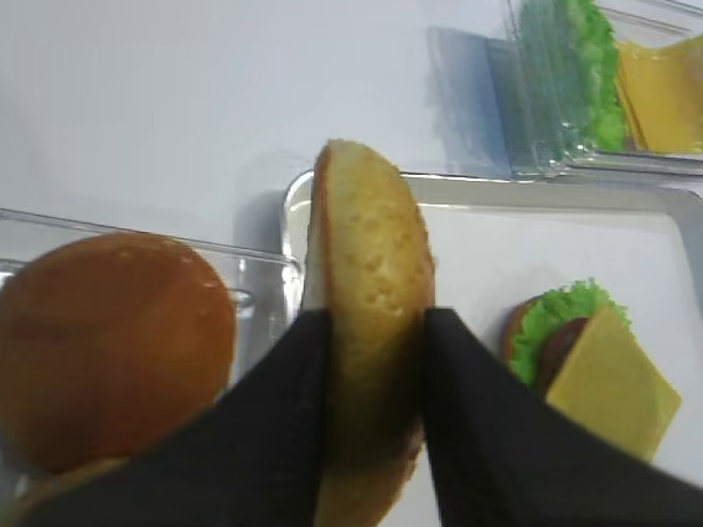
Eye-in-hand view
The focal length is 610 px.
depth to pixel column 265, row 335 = 30.7 centimetres
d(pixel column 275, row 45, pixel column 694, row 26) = 34.6 centimetres
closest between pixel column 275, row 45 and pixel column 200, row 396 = pixel column 200, row 396
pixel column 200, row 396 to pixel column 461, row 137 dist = 24.8 centimetres
